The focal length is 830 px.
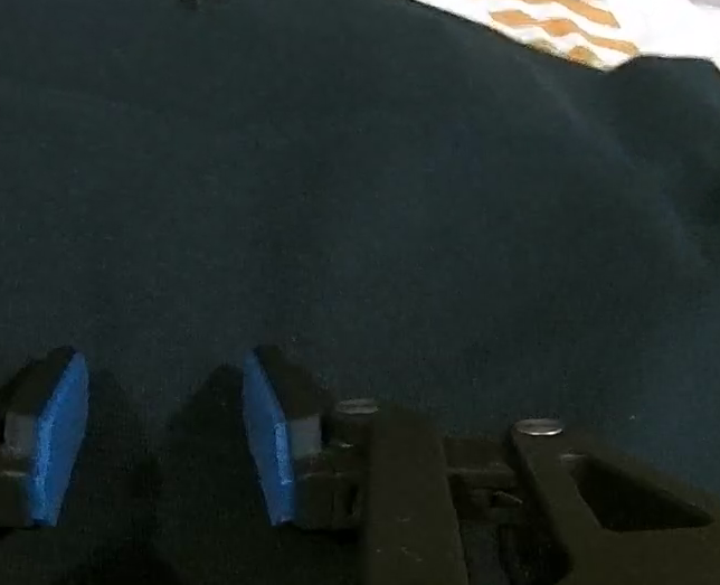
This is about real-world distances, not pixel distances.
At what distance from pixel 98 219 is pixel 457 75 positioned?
0.348ft

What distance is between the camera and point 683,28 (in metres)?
0.43

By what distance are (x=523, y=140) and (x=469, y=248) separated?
4.4 centimetres

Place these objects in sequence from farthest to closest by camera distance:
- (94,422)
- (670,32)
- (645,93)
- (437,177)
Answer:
(670,32)
(645,93)
(437,177)
(94,422)

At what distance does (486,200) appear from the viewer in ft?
0.62

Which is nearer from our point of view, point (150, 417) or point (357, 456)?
point (357, 456)

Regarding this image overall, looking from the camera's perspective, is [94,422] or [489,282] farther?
[489,282]

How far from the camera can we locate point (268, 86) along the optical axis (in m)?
0.18

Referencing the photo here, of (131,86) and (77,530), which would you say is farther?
(131,86)

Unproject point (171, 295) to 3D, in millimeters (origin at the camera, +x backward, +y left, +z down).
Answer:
(-147, 34, 1)

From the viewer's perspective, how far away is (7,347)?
12.9cm

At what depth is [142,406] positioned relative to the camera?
13.4cm

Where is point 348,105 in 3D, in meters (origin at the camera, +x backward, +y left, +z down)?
(-0.189, 0.002, -0.043)

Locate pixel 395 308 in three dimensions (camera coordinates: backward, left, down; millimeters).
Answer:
(-164, -7, 3)

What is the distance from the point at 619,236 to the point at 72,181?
5.02 inches

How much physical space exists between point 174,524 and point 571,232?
115mm

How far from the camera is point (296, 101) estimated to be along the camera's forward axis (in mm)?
185

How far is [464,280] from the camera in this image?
0.570 ft

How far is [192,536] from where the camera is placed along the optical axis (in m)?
0.13

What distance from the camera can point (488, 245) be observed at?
0.595ft

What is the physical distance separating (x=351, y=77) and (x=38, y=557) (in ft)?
0.43

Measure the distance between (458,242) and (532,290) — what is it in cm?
1.9

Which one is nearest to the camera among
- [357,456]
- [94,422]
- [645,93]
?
[357,456]
